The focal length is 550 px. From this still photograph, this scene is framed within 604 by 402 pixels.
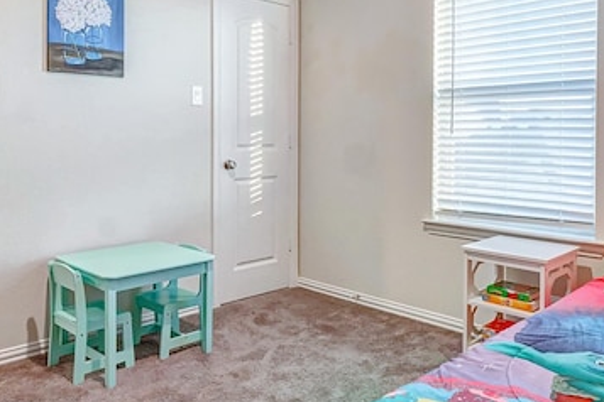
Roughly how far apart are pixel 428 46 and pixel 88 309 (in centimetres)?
232

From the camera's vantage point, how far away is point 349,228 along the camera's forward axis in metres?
3.72

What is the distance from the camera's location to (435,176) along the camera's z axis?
10.6 feet

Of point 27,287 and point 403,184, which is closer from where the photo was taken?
point 27,287

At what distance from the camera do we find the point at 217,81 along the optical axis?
3416mm

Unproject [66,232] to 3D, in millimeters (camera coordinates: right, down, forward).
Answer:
(-1216, 155, 2880)

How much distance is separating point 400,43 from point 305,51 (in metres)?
0.82

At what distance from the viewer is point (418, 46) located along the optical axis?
3.22 m

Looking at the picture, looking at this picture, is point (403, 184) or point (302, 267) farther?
point (302, 267)

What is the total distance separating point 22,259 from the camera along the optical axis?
9.01 ft

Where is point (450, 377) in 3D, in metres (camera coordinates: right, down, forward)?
(0.37, 0.43, 1.40)

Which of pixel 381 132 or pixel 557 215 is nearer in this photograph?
pixel 557 215

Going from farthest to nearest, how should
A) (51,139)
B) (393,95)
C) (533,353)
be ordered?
1. (393,95)
2. (51,139)
3. (533,353)

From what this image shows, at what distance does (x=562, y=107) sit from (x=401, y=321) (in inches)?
59.4

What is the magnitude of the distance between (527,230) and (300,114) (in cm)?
180

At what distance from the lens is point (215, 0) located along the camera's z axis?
3.36 meters

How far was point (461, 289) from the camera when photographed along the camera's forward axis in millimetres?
3146

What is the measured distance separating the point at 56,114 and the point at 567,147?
8.43ft

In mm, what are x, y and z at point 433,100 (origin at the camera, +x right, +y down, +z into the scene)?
(778, -596, 3193)

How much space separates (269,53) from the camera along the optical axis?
146 inches

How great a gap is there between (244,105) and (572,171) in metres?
2.00

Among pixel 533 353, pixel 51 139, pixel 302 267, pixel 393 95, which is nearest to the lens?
pixel 533 353

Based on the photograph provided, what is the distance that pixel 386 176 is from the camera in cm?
346
